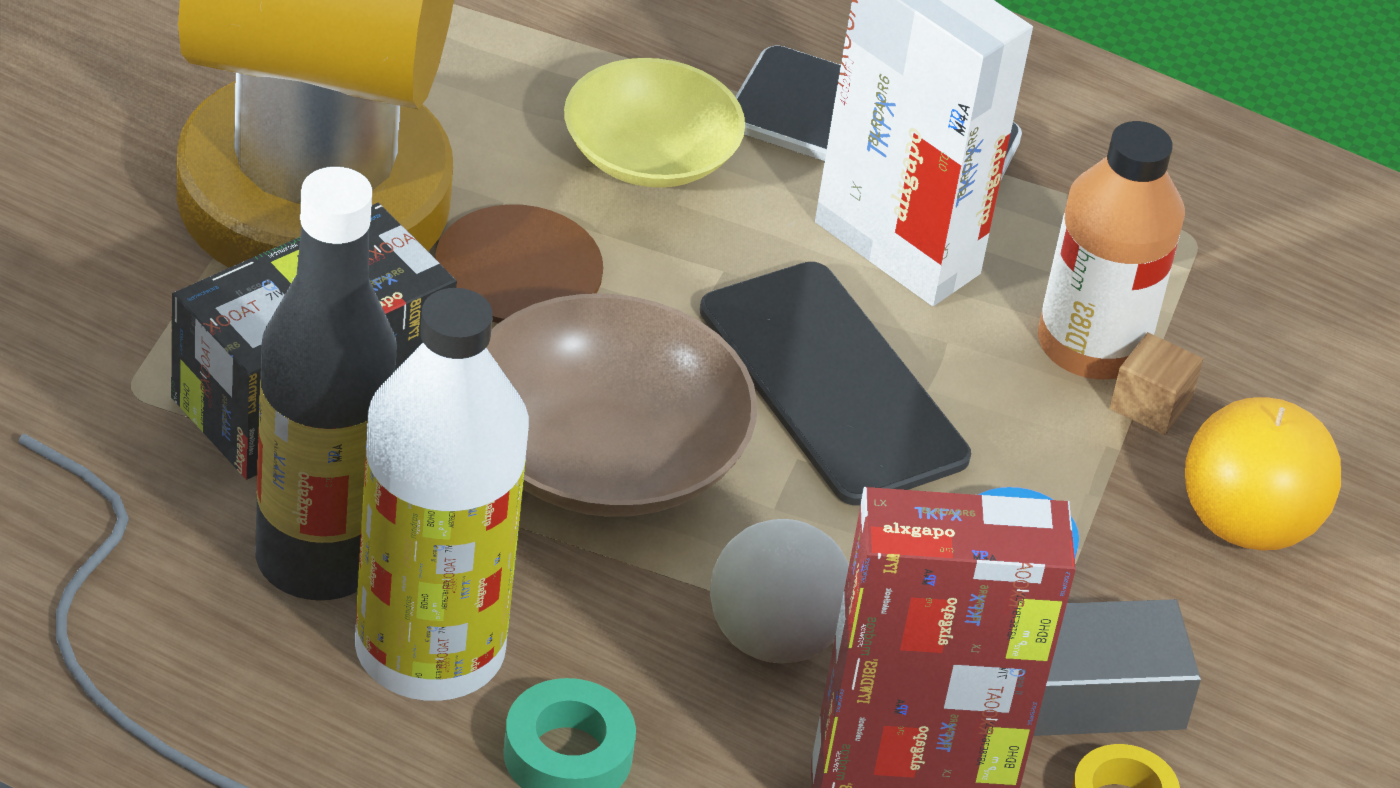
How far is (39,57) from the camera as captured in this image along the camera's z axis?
2.06 meters

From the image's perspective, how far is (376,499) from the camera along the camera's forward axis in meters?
1.70

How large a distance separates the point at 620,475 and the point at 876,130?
0.23 metres

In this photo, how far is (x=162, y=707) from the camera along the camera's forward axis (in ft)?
5.75

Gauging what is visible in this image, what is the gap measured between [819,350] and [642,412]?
3.95 inches

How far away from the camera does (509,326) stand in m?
1.90

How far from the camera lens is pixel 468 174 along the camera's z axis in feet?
6.64

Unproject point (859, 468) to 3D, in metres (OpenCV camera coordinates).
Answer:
(0.078, 0.036, 1.892)

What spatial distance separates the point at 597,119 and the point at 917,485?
11.51 inches

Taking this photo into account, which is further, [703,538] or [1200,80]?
[1200,80]

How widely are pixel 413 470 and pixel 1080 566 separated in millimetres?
371

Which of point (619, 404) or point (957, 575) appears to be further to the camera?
point (619, 404)

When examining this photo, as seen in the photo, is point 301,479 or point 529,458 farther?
point 529,458

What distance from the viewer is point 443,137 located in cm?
199.1

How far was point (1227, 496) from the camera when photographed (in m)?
1.85

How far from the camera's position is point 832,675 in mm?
1707

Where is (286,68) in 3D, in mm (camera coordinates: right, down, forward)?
(-199, -157, 1872)
